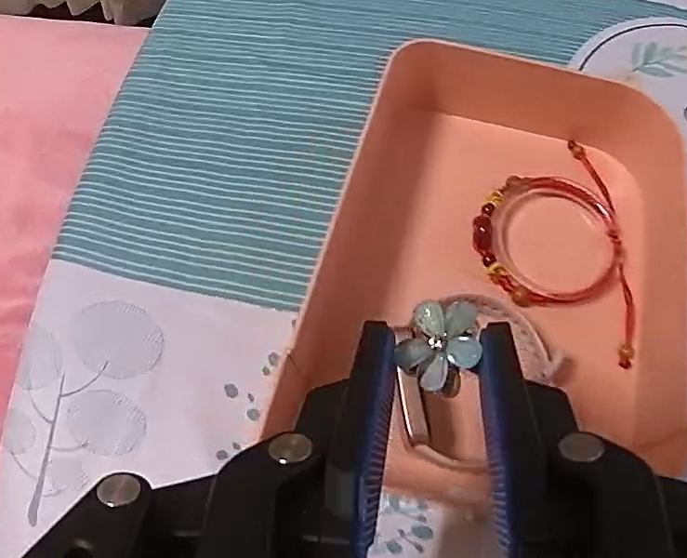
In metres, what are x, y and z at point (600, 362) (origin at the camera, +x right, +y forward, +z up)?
(0.100, 0.210, -0.036)

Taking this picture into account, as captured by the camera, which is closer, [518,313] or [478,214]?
[518,313]

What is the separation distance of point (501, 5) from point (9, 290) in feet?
1.287

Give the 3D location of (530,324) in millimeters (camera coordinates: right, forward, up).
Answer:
(73, 218, -19)

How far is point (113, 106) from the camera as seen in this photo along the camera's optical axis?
0.915 feet

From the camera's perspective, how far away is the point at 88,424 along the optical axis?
0.215 metres

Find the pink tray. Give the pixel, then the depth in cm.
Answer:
(362, 203), 21.4 cm

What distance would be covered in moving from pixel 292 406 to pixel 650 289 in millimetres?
147

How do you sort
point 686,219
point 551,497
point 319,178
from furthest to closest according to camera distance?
point 319,178 → point 686,219 → point 551,497

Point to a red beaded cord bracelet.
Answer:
[559,240]

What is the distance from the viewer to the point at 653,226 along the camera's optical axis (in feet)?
0.711

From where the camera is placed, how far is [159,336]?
0.750ft

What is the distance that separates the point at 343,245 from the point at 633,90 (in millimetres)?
139

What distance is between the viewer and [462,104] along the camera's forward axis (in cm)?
25.3

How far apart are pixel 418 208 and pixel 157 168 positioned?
0.126 metres

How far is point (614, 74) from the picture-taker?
0.889ft

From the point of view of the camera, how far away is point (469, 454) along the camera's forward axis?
0.657 ft

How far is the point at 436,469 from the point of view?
194mm

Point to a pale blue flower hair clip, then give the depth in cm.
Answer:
(445, 357), 12.9 cm

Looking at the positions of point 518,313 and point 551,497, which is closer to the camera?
point 551,497
